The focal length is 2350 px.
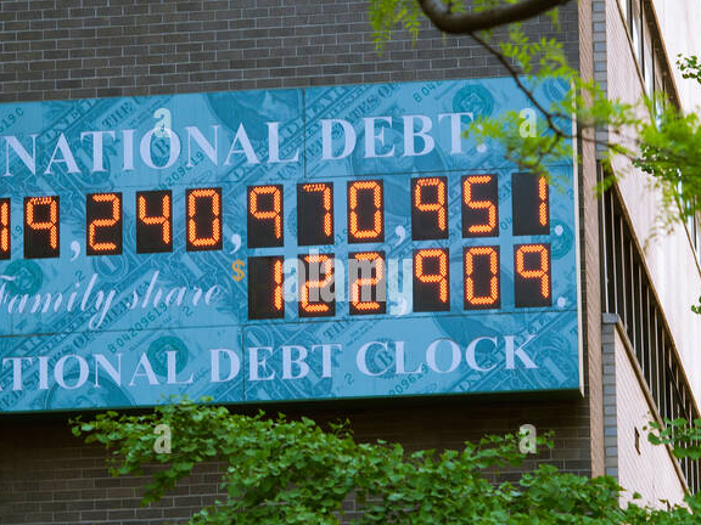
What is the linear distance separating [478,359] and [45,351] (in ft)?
13.4

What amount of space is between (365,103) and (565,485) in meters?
5.13

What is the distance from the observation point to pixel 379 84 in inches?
864

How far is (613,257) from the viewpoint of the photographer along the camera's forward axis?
83.7ft

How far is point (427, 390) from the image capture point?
2116cm

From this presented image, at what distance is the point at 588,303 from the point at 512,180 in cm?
154

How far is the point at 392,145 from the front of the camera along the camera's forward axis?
71.2ft

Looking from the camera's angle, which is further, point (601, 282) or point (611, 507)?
point (601, 282)

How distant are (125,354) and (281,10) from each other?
369 cm

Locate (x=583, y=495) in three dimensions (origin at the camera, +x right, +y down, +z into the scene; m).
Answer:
(1.81, 1.81, 18.14)

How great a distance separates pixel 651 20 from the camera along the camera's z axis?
30563 mm

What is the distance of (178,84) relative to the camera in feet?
73.9

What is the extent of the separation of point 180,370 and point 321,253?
1.68 meters

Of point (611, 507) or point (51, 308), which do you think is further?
point (51, 308)

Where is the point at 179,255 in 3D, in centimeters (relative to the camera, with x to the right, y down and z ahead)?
(-158, -6, 2176)

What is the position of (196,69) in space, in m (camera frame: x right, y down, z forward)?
(-1.47, -1.85, 22.54)

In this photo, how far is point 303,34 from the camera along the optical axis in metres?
22.5

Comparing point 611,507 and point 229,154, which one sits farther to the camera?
point 229,154

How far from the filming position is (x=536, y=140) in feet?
39.4

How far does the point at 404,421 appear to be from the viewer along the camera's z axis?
854 inches

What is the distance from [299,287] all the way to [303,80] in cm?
213
